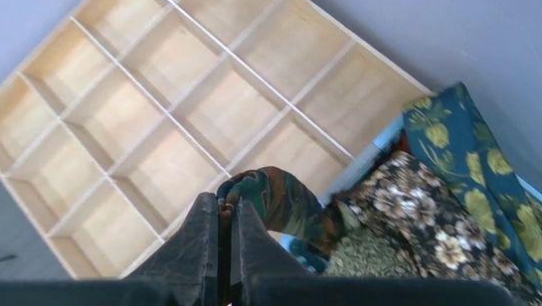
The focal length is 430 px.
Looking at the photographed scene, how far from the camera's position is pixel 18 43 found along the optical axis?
58.4 cm

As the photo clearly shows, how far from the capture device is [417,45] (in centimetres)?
46.1

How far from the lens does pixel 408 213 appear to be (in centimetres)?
38.6

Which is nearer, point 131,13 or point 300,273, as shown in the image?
point 300,273

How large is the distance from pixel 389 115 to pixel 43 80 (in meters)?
0.500

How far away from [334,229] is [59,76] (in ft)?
1.551

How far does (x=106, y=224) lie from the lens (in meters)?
0.558

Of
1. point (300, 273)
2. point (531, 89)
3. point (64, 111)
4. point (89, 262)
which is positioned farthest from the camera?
point (64, 111)

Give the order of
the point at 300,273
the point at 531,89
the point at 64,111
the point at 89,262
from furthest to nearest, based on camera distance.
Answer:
the point at 64,111 > the point at 89,262 > the point at 531,89 > the point at 300,273

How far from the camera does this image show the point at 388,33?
49.2 cm

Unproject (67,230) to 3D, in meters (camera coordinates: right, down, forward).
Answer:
(-0.271, 0.104, 0.548)

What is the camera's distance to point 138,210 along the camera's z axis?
53.8 cm

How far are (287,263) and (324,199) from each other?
36.7 centimetres

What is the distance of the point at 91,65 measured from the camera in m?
0.619

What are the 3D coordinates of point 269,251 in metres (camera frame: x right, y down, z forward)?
(-0.001, 0.022, 0.095)

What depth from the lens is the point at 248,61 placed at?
22.18 inches

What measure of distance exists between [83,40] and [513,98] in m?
0.565

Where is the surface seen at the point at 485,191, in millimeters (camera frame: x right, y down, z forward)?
(190, 34, 397)

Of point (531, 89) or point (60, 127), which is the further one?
point (60, 127)

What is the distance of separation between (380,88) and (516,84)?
0.167 meters

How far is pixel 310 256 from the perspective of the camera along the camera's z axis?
419 mm

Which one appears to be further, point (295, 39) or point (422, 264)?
point (295, 39)

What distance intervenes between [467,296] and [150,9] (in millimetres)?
656
